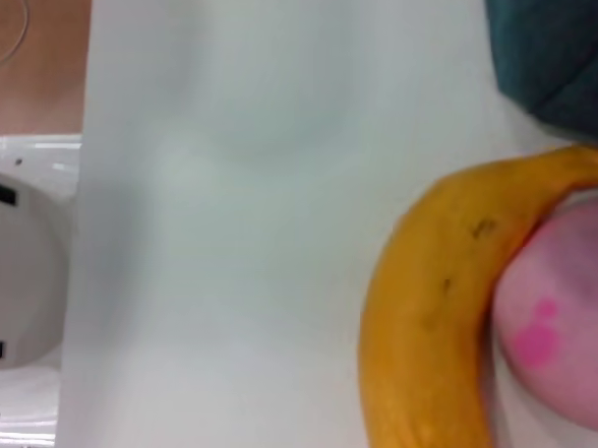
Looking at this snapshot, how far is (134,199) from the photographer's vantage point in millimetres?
232

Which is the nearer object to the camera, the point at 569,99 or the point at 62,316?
the point at 569,99

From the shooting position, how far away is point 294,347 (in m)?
0.215

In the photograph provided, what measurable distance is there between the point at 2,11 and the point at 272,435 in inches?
46.30

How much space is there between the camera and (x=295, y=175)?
224 millimetres

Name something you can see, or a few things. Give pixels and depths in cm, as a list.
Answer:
- banana [427,332]: 17.6 cm
- peach [569,311]: 16.5 cm

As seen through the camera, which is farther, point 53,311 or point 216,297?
point 53,311

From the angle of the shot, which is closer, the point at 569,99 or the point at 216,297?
the point at 569,99

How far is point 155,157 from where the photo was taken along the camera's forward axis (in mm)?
233

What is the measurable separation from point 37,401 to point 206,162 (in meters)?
0.518

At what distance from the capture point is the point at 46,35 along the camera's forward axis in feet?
3.704

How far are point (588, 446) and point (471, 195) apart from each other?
0.088 meters

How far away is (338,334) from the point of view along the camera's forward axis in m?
0.213

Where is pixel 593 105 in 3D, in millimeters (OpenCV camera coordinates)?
(83, -34, 176)

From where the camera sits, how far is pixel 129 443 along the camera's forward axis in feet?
0.717

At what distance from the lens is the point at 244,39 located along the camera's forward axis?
235 mm

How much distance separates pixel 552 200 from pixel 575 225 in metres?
0.017

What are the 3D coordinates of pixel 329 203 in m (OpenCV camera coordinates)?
(0.011, -0.007, 0.221)
